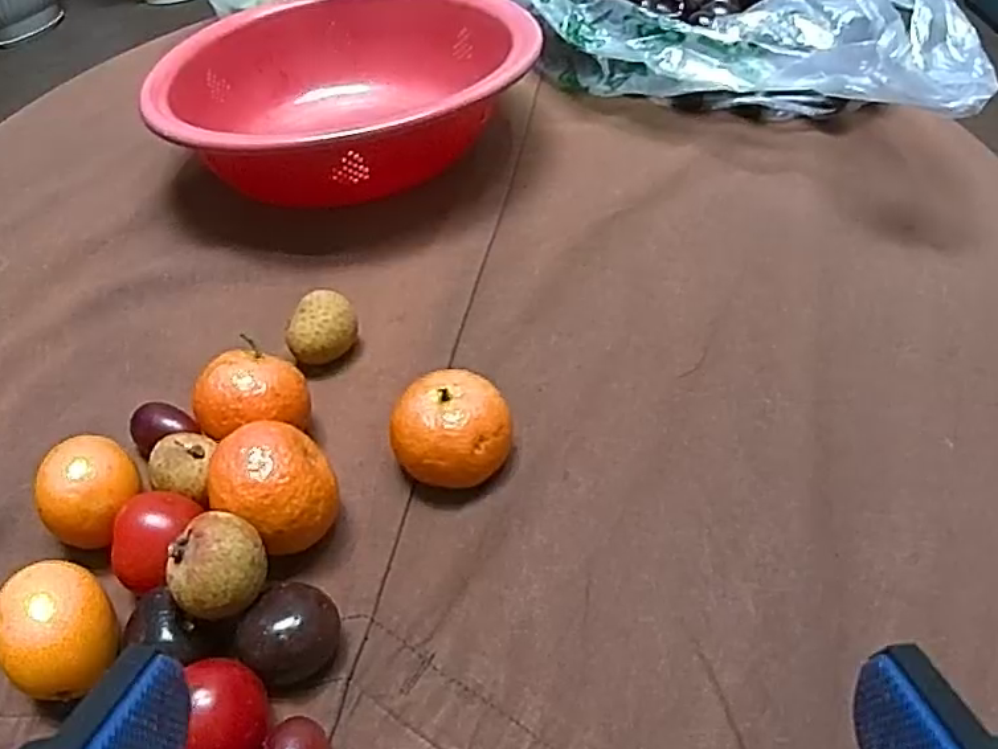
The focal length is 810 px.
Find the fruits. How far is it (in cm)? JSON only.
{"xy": [200, 549], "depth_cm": 19.0}
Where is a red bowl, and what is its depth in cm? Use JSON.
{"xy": [342, 93], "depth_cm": 42.2}
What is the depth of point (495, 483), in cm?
25.1
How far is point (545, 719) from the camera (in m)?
0.20
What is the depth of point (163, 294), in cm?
31.7
